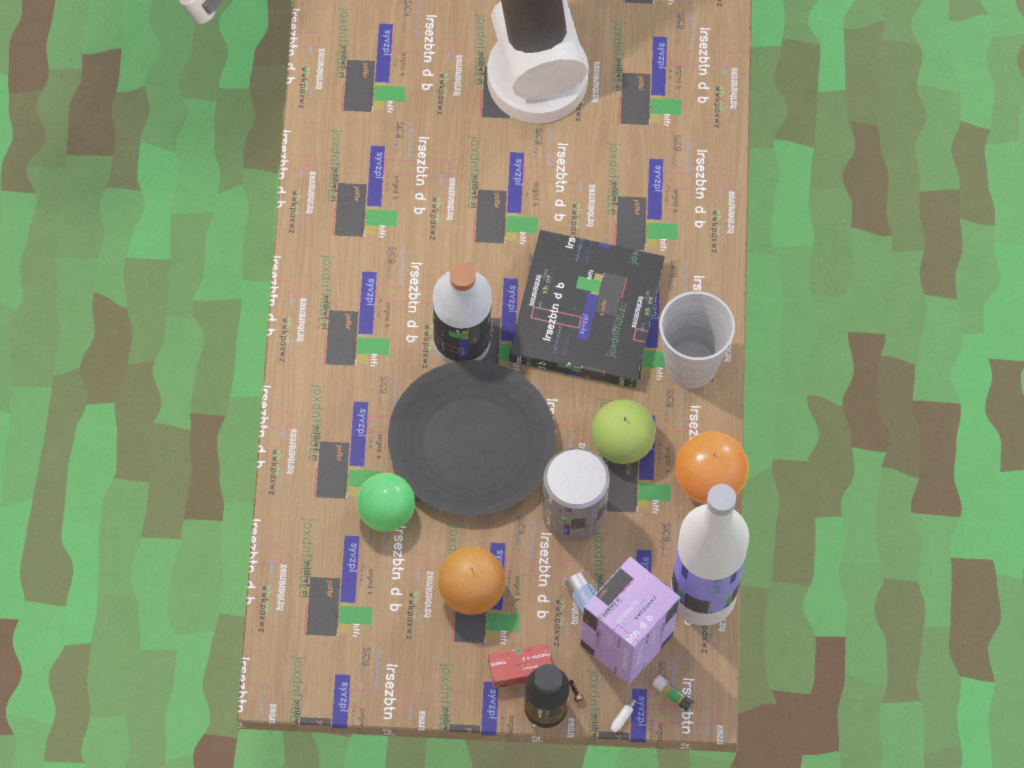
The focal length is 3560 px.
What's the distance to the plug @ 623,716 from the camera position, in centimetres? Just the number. 399
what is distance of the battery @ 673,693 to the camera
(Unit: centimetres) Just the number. 400
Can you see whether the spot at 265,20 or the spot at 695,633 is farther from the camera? spot at 265,20
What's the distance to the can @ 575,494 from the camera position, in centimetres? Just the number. 399
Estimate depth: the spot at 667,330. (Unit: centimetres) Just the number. 412
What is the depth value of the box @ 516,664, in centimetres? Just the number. 400
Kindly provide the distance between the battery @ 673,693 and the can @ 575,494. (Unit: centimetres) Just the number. 25
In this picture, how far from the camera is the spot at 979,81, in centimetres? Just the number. 518
